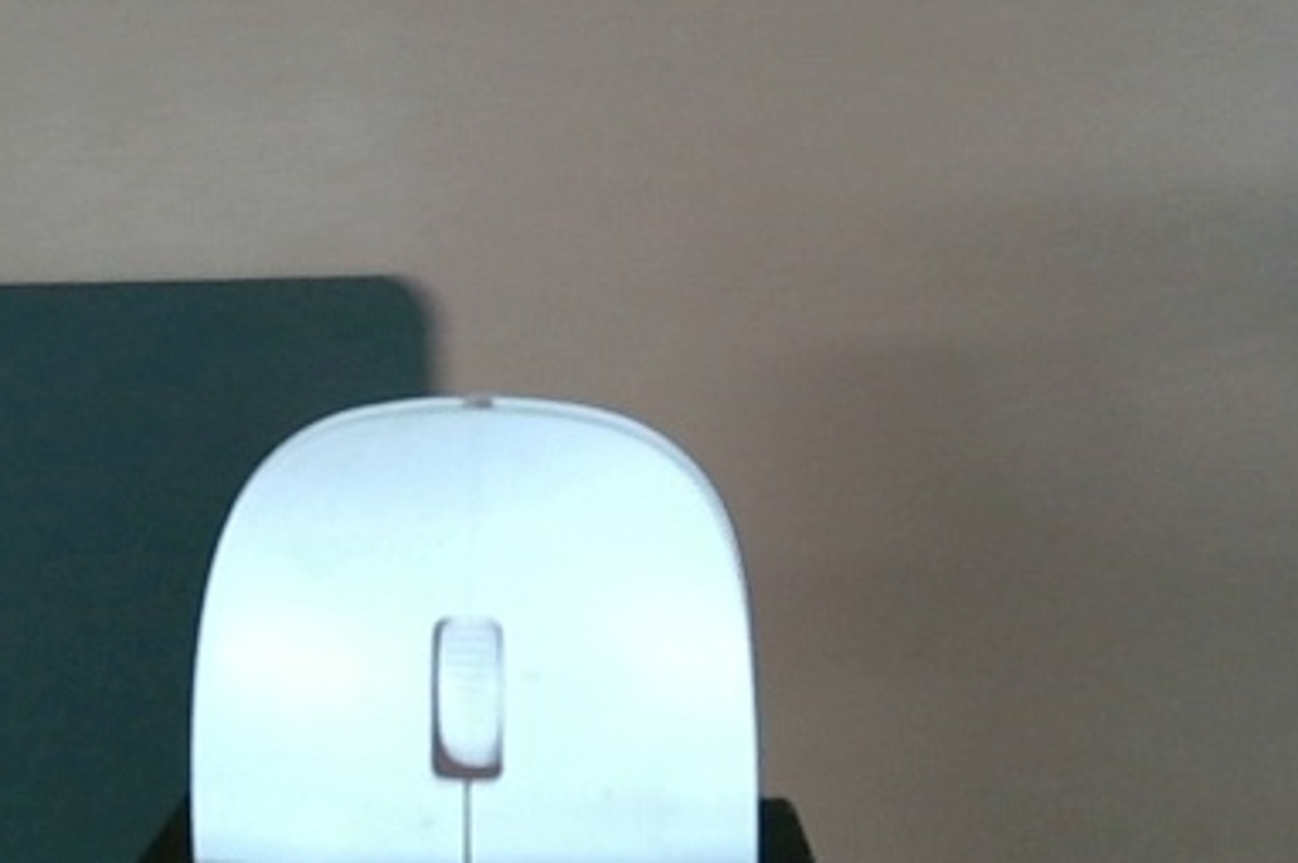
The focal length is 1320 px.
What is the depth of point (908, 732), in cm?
28.7
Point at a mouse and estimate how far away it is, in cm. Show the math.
Position in the image: (477, 789)
Edges: (191, 801), (756, 801)
Apparent size = 756 − 191 = 565 px
Actual size ≈ 5.4 cm
Distance from the camera = focal length × actual size / apparent size = 1320 × 5.4 / 565 = 12.6 cm
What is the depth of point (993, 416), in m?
0.276
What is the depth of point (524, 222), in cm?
28.3
